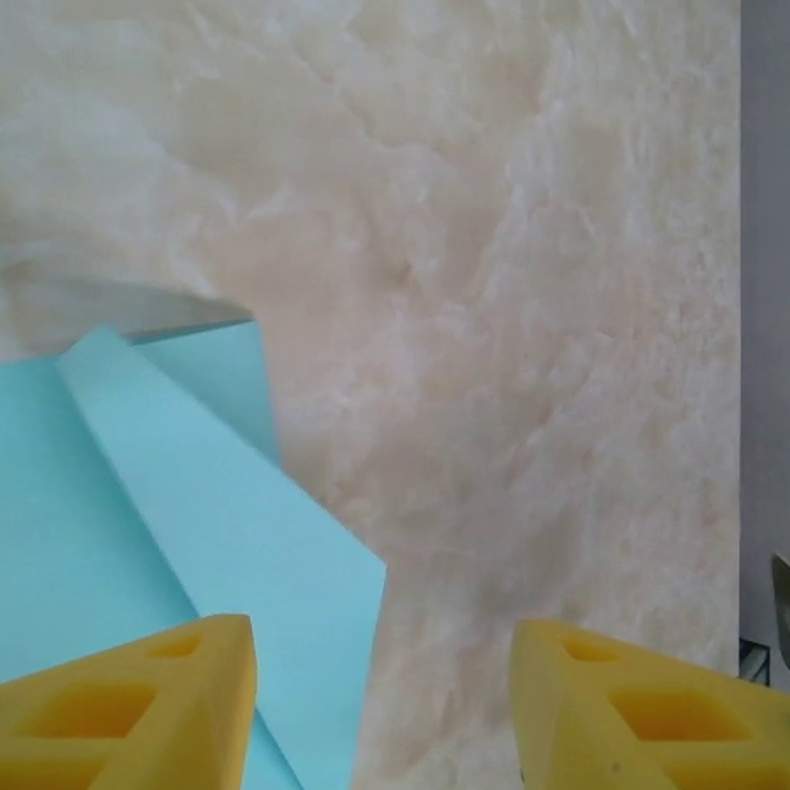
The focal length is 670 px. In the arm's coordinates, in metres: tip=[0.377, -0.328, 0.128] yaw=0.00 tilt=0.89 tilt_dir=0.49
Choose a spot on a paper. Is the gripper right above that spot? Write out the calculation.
Paper: at (56, 576)
Where the gripper would land: (61, 514)
Offset right in the image ≈ -0.002 m
Offset up in the image ≈ -0.016 m
Image right, in the arm's axes = (cos(yaw), sin(yaw)) = (cos(0.00), sin(0.00)) = (1.000, 0.000)
Image up, in the arm's axes = (-sin(yaw), cos(yaw)) = (0.000, 1.000)
Move = offset right · image right + offset up · image up = -0.002 · (1.000, 0.000) + (-0.016) · (0.000, 1.000) = (-0.002, -0.016) m
Target = tip + move = (0.377, -0.328) + (-0.002, -0.016) = (0.375, -0.344) m
Distance to move = √((-0.002)² + (-0.016)²) = 0.016 m
Lined up (within 0.02 m)? 0.016 < 0.02, so yes
